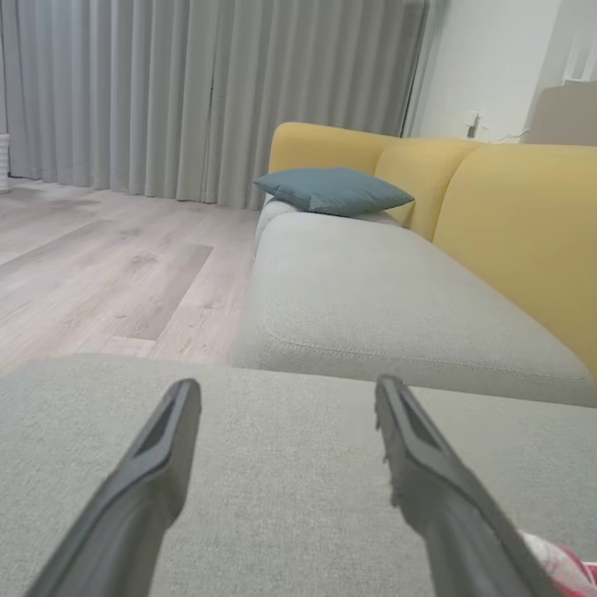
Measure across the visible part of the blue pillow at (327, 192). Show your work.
True span ≈ 54.4 cm
Endpoints: (268, 192), (406, 192)
Span in pixels = 406 - 268 = 138 px
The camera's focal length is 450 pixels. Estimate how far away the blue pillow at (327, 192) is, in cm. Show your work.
Distance = focal length * true span / span in pixels = 450 * 54.4 / 138 = 177.4 cm
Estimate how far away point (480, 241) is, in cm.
124.3
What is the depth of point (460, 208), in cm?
140.8
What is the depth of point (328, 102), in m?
3.377
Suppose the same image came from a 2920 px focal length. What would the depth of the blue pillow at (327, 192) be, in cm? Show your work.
Distance = focal length * true span / span in pixels = 2920 * 54.4 / 138 = 1151.1 cm
